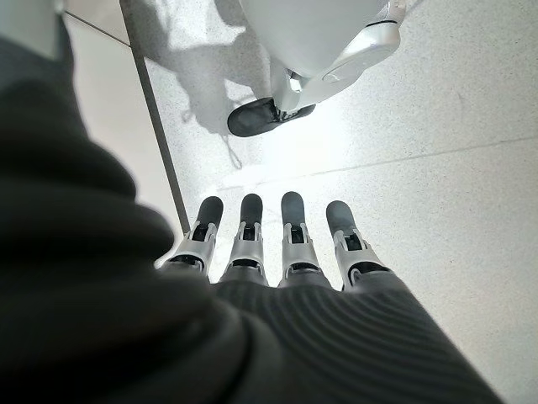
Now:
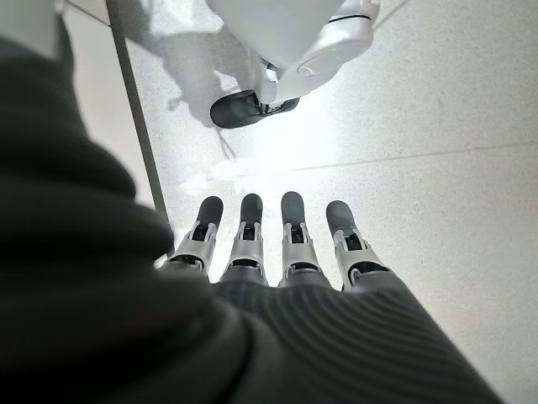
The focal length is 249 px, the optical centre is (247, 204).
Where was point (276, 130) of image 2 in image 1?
[293, 136]
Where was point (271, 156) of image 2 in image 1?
[289, 161]
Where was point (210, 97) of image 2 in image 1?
[226, 107]
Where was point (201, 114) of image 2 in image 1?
[217, 124]
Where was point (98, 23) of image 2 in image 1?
[118, 43]
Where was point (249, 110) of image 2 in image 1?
[266, 118]
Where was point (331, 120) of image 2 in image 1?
[349, 122]
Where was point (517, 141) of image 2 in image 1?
out of view
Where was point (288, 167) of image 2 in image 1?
[307, 171]
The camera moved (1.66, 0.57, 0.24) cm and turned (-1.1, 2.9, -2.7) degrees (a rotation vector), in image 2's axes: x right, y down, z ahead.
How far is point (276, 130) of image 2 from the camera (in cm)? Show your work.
Same point in image 1: (293, 136)
Lens distortion: small
Without the rotation = (293, 136) rotated by (1.1, -2.9, 2.7) degrees = (284, 133)
Parallax in x = 284 - 276 = 8 px, too small to triangulate
Depth ≈ 52.1 cm
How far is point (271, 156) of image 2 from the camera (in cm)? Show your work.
Same point in image 1: (289, 161)
Lens distortion: small
Without the rotation = (289, 161) rotated by (1.1, -2.9, 2.7) degrees = (278, 158)
Parallax in x = 278 - 271 = 7 px, too small to triangulate
Depth ≈ 53.6 cm
